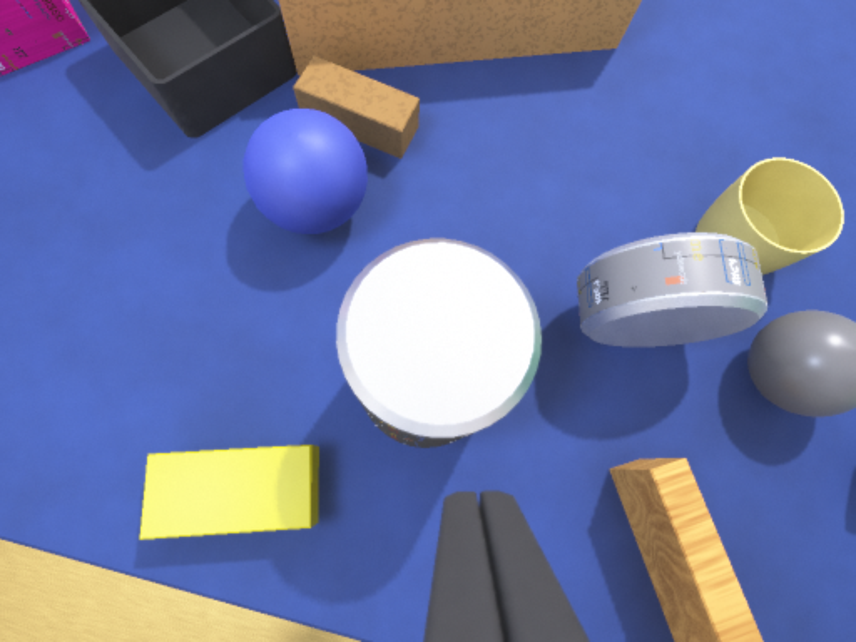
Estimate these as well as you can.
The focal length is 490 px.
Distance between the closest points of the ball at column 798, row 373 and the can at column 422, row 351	5.5 inches
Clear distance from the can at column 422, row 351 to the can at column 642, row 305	1.8 inches
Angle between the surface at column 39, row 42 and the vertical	0 degrees
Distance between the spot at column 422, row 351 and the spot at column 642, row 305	4.4 inches
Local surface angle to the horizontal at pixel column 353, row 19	90 degrees
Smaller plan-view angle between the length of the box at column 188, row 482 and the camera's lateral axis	3 degrees
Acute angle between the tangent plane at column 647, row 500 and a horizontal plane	90 degrees
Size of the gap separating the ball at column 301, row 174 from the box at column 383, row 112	0.7 inches
